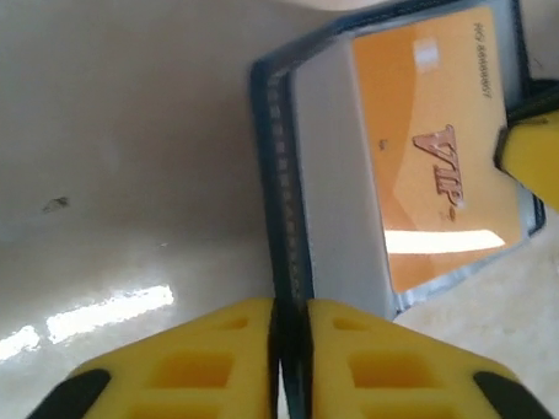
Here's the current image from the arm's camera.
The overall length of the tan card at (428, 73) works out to 3.3 in.
